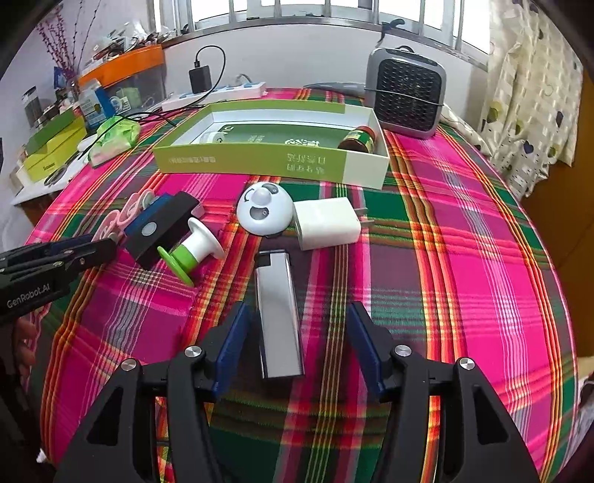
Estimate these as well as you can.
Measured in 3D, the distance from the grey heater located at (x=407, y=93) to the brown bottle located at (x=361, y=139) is 144 mm.
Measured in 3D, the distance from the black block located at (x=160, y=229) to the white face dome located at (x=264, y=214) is 75 mm.
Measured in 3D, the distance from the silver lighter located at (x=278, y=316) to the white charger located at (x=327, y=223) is 64 mm.
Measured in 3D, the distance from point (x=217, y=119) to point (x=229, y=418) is 364 mm.
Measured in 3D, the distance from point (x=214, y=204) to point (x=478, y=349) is 228 mm.
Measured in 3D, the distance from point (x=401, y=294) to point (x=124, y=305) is 186 mm.
